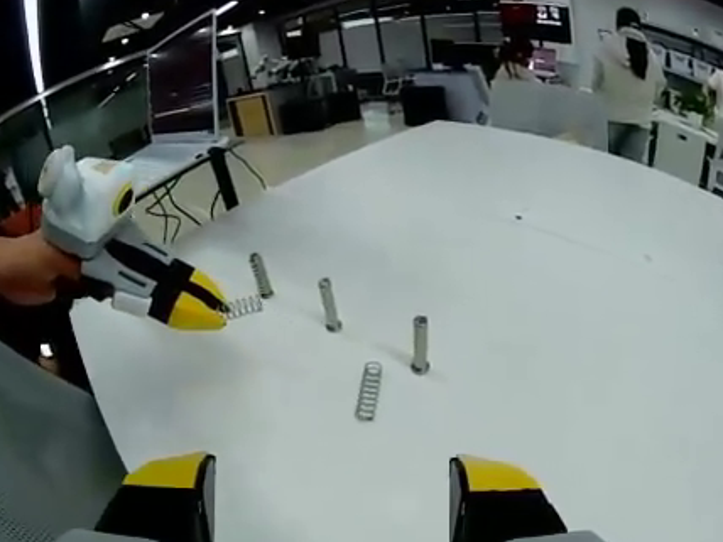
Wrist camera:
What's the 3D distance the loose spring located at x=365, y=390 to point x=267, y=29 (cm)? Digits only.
646.7

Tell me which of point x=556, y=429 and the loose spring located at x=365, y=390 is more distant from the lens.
loose spring located at x=365, y=390

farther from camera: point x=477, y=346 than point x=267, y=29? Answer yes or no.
no

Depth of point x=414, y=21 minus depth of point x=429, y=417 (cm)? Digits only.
446.1

